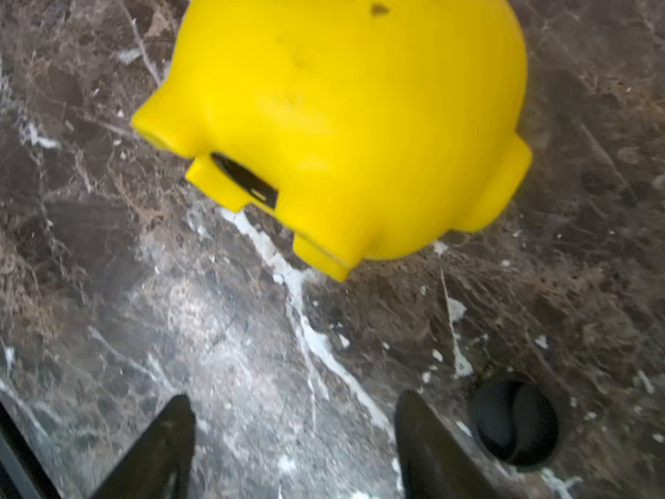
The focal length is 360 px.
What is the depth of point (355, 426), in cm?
16.6
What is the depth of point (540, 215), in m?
0.162
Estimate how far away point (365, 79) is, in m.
0.084
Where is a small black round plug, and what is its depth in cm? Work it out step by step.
Position in the image: (514, 425)
Edges: (485, 450), (545, 393)
Span in the image = √((545 − 485)² + (450 − 393)²) = 83 px
Real span ≈ 3.4 cm
Distance from the camera = focal length × real span / span in the image = 360 × 3.4 / 83 = 14.7 cm
